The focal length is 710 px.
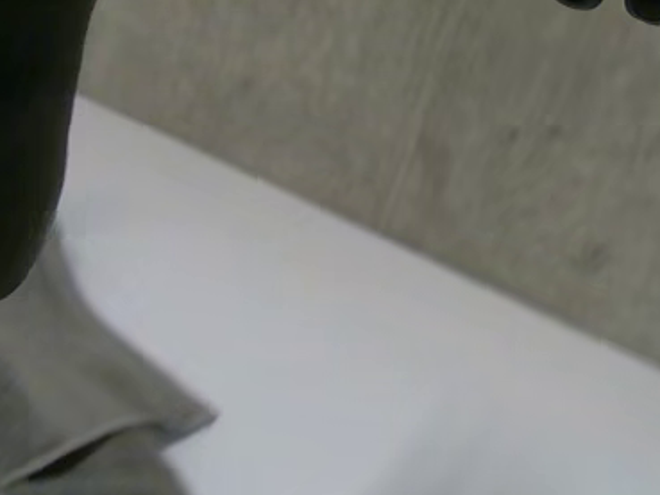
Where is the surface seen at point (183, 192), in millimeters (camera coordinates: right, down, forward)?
(-148, -57, 721)

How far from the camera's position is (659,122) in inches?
23.30

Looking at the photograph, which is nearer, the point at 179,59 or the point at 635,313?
the point at 635,313

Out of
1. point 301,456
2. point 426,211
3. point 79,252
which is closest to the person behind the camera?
point 301,456

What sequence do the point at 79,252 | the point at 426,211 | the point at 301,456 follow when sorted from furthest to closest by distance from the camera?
the point at 426,211
the point at 79,252
the point at 301,456

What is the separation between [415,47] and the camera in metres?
0.688

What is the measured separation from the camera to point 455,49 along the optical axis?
2.194 ft

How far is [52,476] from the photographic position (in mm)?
330

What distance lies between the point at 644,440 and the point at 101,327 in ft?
1.309

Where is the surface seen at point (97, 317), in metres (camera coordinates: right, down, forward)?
(-0.153, 0.045, 0.475)

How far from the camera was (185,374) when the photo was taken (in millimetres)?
446

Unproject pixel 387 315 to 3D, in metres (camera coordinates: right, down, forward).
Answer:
(0.049, 0.056, 0.596)

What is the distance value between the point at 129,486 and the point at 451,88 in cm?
48.4

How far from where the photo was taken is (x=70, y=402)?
0.374 m

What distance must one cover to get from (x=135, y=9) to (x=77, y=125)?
165 mm

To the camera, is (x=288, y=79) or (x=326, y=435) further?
(x=288, y=79)

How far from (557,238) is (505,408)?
0.215m

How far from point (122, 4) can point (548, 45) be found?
0.529m

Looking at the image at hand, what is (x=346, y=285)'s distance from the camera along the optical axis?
0.625m

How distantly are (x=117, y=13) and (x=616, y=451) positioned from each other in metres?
0.742

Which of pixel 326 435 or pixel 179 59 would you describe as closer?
pixel 326 435

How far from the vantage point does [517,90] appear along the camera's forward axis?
647mm

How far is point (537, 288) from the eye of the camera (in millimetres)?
682
